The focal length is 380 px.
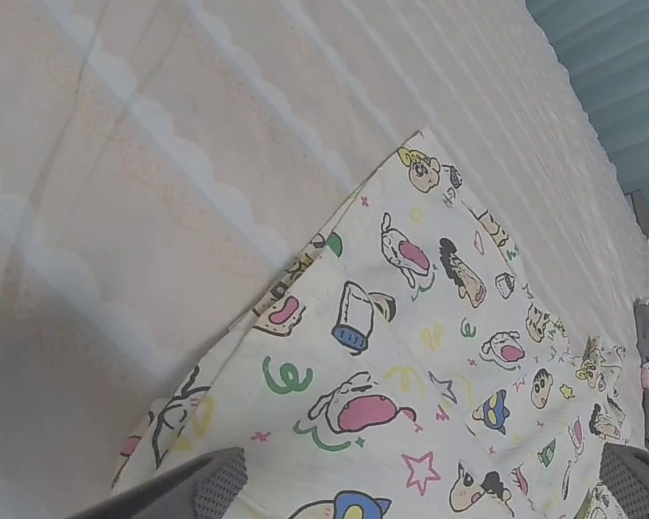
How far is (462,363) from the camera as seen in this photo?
256 millimetres

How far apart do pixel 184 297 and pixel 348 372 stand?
0.08 m

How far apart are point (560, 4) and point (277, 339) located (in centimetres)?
149.5

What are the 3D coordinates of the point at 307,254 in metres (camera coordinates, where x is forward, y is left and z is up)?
(0.213, 0.010, 0.003)

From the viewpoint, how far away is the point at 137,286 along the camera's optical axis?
6.18 inches

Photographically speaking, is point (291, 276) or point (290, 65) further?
point (290, 65)

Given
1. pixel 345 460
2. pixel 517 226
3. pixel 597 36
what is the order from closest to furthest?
pixel 345 460
pixel 517 226
pixel 597 36

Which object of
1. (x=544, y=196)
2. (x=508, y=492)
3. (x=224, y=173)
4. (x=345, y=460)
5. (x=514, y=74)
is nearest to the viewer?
(x=345, y=460)

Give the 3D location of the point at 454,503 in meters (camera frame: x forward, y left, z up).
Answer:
(0.199, -0.073, -0.150)

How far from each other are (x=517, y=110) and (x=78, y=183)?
1.919ft

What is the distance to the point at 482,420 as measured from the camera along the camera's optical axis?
25.0 cm

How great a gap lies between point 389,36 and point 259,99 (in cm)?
19.6

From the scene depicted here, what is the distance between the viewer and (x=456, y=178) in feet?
1.05

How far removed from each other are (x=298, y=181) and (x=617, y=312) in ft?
2.38

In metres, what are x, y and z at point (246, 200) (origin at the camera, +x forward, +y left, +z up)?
(0.201, 0.041, 0.030)

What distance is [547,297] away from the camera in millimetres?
400

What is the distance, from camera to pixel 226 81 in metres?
0.21

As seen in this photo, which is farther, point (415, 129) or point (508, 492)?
point (415, 129)

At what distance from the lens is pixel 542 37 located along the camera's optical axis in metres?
0.91

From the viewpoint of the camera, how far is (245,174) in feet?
0.67

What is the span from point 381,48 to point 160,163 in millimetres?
243

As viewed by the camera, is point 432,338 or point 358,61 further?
point 358,61

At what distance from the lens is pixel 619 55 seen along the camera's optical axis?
102.0cm
